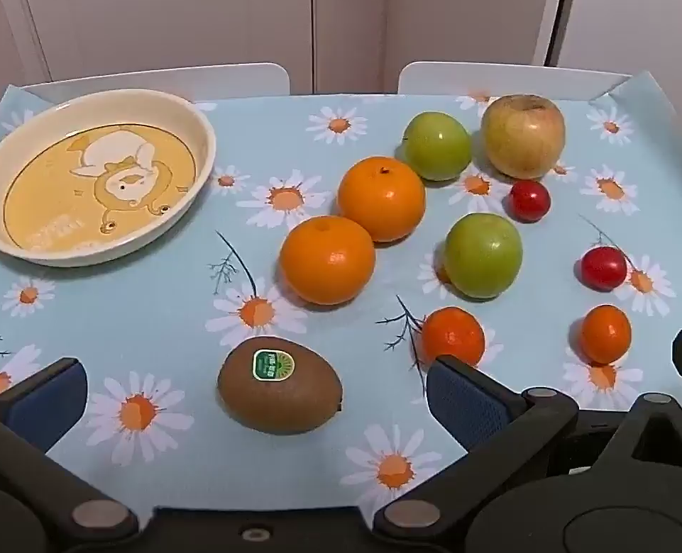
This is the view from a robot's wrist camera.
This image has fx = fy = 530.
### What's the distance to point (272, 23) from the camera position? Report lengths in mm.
Approximately 1271 millimeters.

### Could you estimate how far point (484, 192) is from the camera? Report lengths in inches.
Maybe 16.4 inches.

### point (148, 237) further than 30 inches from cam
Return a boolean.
false

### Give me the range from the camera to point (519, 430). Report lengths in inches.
It's about 3.4 inches away.

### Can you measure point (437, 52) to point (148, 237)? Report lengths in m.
The distance is about 0.763 meters.

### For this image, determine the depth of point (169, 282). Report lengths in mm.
Looks like 343 millimeters.

